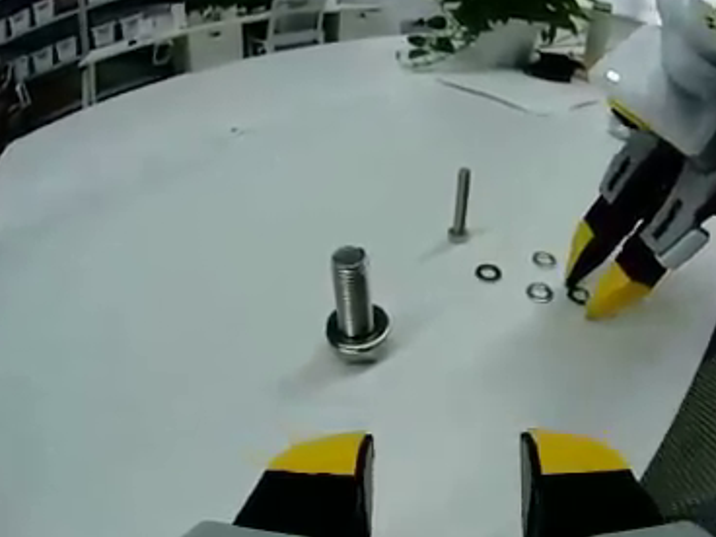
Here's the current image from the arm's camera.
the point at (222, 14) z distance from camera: 270.6 cm
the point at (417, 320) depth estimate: 26.1 cm
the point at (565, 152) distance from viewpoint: 46.4 cm
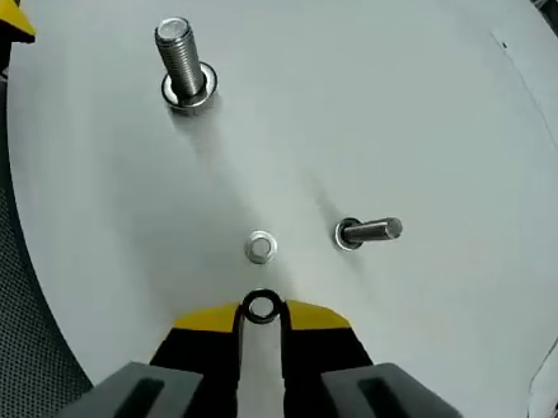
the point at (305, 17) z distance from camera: 18.7 cm
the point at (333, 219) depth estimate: 16.7 cm
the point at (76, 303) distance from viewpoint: 13.8 cm
